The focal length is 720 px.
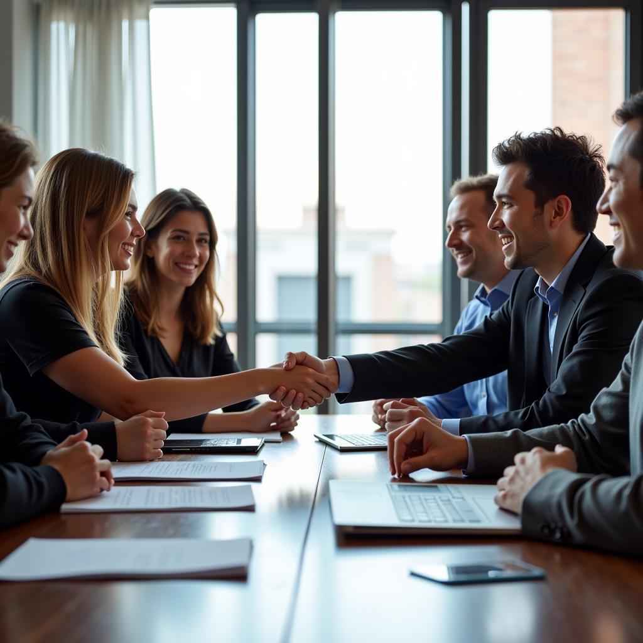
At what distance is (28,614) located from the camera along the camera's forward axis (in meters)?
0.83

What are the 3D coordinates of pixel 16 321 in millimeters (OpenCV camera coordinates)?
(-775, -1, 1842)

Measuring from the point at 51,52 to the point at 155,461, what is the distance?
3330 mm

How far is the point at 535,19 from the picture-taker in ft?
13.9

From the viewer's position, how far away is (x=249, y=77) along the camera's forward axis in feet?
14.1

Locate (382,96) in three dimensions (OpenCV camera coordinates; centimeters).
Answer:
(37, -136, 436)

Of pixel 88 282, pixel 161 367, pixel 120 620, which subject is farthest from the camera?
pixel 161 367

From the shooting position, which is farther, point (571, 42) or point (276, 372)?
point (571, 42)

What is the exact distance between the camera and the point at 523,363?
2.22 m

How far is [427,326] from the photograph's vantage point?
4.40 m

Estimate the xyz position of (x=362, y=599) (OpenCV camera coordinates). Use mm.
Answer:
(50, 341, 889)

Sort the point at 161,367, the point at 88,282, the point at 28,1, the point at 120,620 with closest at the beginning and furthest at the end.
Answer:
the point at 120,620 < the point at 88,282 < the point at 161,367 < the point at 28,1

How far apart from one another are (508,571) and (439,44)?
390 cm

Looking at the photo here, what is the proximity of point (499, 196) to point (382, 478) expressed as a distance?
1.20m

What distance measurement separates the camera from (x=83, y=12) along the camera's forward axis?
4.14 m

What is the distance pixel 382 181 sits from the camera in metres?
4.38

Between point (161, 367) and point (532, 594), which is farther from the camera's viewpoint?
point (161, 367)

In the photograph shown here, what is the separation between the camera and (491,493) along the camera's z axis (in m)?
1.39

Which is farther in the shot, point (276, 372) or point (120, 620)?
point (276, 372)

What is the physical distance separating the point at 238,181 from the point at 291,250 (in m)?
0.52

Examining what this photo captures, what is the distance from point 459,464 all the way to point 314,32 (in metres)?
3.41

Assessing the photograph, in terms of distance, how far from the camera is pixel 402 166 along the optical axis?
14.3ft

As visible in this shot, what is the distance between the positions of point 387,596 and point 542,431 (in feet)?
2.64
